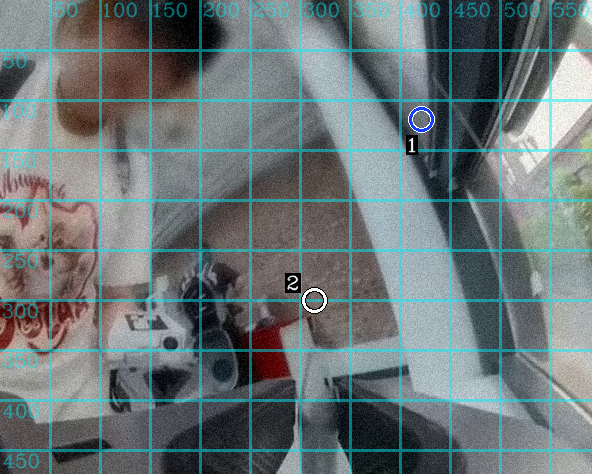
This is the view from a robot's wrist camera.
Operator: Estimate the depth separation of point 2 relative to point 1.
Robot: 1.44 m.
